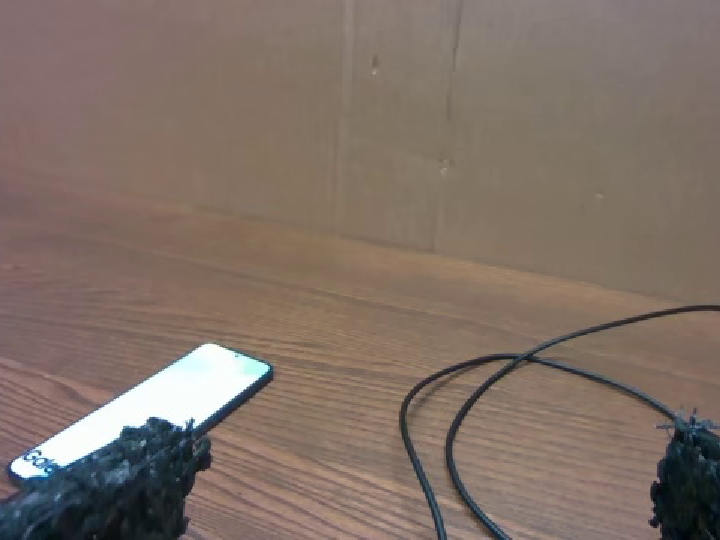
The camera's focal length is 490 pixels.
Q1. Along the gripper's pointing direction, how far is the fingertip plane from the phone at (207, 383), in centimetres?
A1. 22.8 centimetres

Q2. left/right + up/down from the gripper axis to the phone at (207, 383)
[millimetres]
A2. 173 millimetres left; 164 millimetres down

